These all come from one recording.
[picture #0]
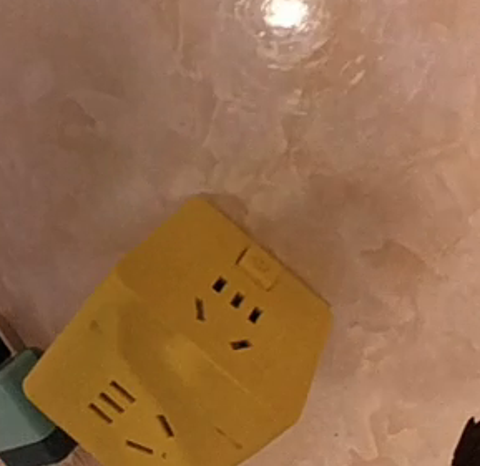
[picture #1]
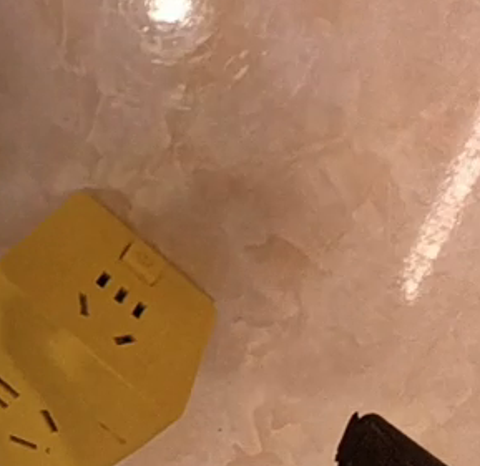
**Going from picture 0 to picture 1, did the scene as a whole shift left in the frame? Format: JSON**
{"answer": "yes"}

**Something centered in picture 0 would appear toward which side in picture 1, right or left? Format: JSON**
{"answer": "left"}

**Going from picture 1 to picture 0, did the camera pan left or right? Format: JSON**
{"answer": "left"}

